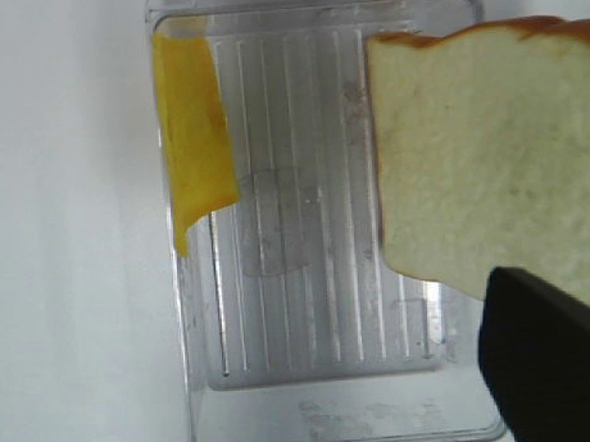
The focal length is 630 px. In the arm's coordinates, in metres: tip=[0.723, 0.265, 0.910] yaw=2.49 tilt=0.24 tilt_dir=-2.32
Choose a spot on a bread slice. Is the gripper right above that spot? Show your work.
Bread slice: pixel (507, 123)
Going straight down, the gripper lands at: (210, 173)
Gap right in the image ≈ 0.098 m
Gap up in the image ≈ 0.031 m
Image right, in the arm's axes = (cos(yaw), sin(yaw)) = (cos(2.49), sin(2.49)) = (-0.795, 0.606)
Image up, in the arm's axes = (-sin(yaw), cos(yaw)) = (-0.606, -0.795)
Move = gap right × image right + gap up × image up = 0.098 × (-0.795, 0.606) + 0.031 × (-0.606, -0.795) = (-0.097, 0.035) m
Target = tip + move = (0.723, 0.265) + (-0.097, 0.035) = (0.626, 0.300) m
Length of the move = √((-0.097)² + 0.035²) = 0.103 m
Lined up (within 0.02 m)? 0.103 ≥ 0.02, so no
